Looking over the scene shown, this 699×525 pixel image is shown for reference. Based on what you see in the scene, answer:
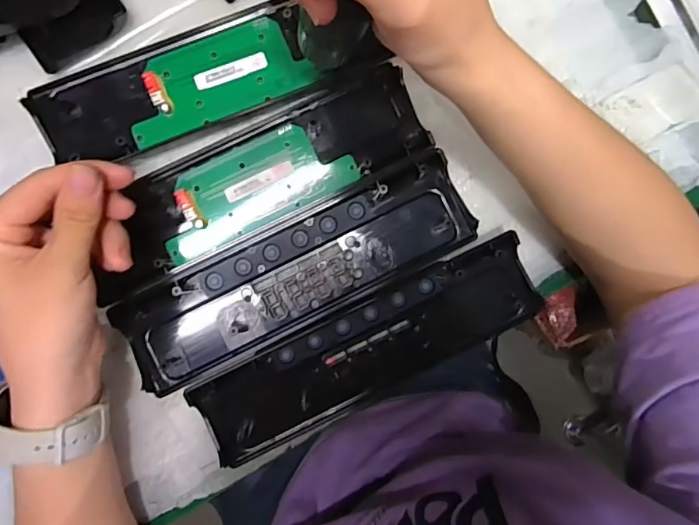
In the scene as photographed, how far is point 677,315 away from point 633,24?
223 mm

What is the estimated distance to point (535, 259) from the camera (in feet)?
1.22

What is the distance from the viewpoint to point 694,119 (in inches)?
14.48

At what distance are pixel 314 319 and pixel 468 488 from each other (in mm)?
144

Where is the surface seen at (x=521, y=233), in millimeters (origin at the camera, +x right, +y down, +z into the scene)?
(127, -22, 369)

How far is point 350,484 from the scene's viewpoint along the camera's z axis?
43.9cm

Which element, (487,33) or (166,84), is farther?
(166,84)

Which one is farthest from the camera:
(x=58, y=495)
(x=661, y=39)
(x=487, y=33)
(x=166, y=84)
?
(x=661, y=39)

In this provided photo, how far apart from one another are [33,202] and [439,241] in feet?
0.80

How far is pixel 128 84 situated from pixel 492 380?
1.549 feet

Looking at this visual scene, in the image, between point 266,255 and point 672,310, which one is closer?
point 672,310

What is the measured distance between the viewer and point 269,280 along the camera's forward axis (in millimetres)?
347

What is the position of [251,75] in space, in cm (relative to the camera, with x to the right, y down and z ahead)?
(-6.7, -12.7, 33.8)

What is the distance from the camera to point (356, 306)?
1.150ft

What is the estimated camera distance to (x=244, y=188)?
13.37 inches

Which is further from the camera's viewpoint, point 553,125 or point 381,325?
point 381,325

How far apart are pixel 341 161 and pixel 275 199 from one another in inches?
2.05

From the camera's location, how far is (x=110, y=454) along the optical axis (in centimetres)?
30.1

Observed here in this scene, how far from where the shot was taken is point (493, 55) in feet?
0.71

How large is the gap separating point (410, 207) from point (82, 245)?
0.679 feet

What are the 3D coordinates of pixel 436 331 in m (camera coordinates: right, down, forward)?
(0.063, 0.050, 0.363)

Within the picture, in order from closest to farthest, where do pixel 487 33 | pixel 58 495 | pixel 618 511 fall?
pixel 487 33 < pixel 618 511 < pixel 58 495

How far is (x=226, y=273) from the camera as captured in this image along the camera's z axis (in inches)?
13.54
